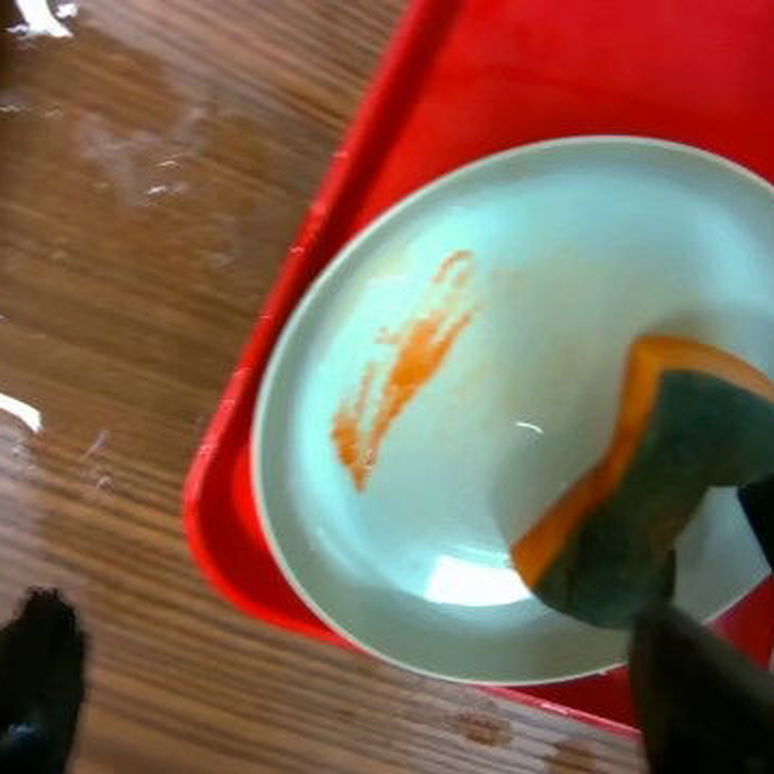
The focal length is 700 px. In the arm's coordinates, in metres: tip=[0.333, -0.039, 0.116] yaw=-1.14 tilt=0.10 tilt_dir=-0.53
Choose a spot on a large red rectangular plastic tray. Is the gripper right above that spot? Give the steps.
Large red rectangular plastic tray: at (749, 78)
Going straight down, the gripper lands at: (318, 343)
Gap right in the picture ≈ 0.117 m
Gap up in the picture ≈ 0.074 m
Picture right, in the arm's axes = (cos(yaw), sin(yaw)) = (cos(-1.14), sin(-1.14)) = (0.418, -0.909)
Picture up, in the arm's axes = (-sin(yaw), cos(yaw)) = (0.909, 0.418)
Move = gap right · picture right + gap up · picture up = 0.117 · (0.418, -0.909) + 0.074 · (0.909, 0.418) = (0.116, -0.075) m
Target = tip + move = (0.333, -0.039) + (0.116, -0.075) = (0.449, -0.114) m
Length of the move = √(0.116² + (-0.075)²) = 0.138 m
Lined up (within 0.02 m)? 0.138 ≥ 0.02, so no
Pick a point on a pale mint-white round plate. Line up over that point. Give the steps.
Pale mint-white round plate: at (585, 244)
Going straight down, the gripper lands at: (318, 343)
Gap right in the picture ≈ 0.078 m
Gap up in the picture ≈ 0.029 m
Picture right, in the arm's axes = (cos(yaw), sin(yaw)) = (cos(-1.14), sin(-1.14)) = (0.418, -0.909)
Picture up, in the arm's axes = (-sin(yaw), cos(yaw)) = (0.909, 0.418)
Move = gap right · picture right + gap up · picture up = 0.078 · (0.418, -0.909) + 0.029 · (0.909, 0.418) = (0.059, -0.059) m
Target = tip + move = (0.333, -0.039) + (0.059, -0.059) = (0.392, -0.098) m
Length of the move = √(0.059² + (-0.059)²) = 0.083 m
Lined up to begin with (within 0.02 m)? 0.083 ≥ 0.02, so no
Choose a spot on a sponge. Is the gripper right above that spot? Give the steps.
Sponge: at (710, 431)
Going straight down, the gripper lands at: (318, 343)
Gap right in the picture ≈ 0.108 m
Gap up in the picture ≈ -0.017 m
Picture right, in the arm's axes = (cos(yaw), sin(yaw)) = (cos(-1.14), sin(-1.14)) = (0.418, -0.909)
Picture up, in the arm's axes = (-sin(yaw), cos(yaw)) = (0.909, 0.418)
Move = gap right · picture right + gap up · picture up = 0.108 · (0.418, -0.909) + (-0.017) · (0.909, 0.418) = (0.030, -0.105) m
Target = tip + move = (0.333, -0.039) + (0.030, -0.105) = (0.363, -0.144) m
Length of the move = √(0.030² + (-0.105)²) = 0.109 m
Lined up (within 0.02 m)? 0.109 ≥ 0.02, so no
